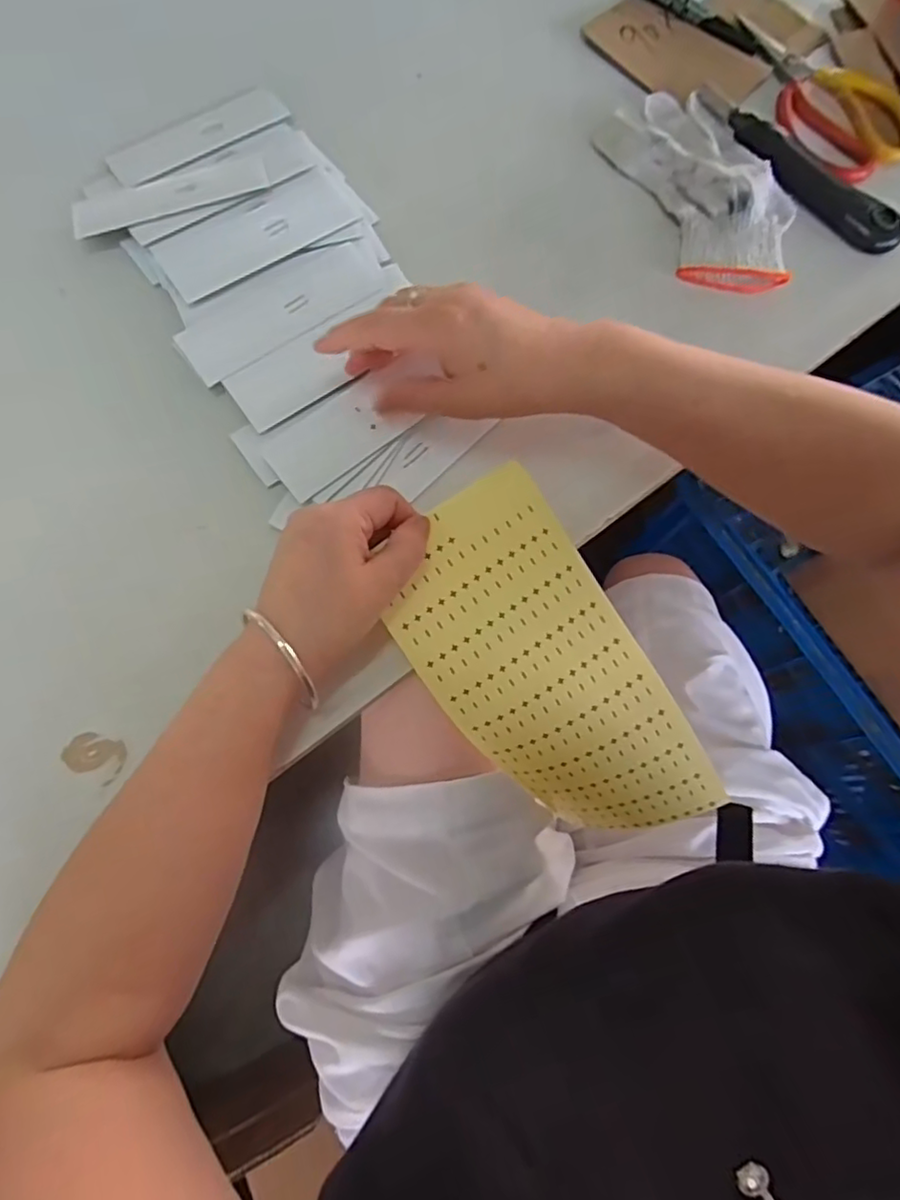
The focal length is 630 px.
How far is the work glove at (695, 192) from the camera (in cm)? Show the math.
Endpoints: (646, 95), (770, 290)
Actual size ≈ 16.6 cm
Size in the image = √((770 - 646)² + (290 - 95)²) = 231 px
Depth = focal length × actual size / size in the image = 630 × 16.6 / 231 = 45.3 cm
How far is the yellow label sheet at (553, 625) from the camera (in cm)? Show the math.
Endpoints: (444, 501), (655, 826)
Actual size ≈ 22.6 cm
Size in the image = √((655 - 444)² + (826 - 501)²) = 387 px
Depth = focal length × actual size / size in the image = 630 × 22.6 / 387 = 36.8 cm
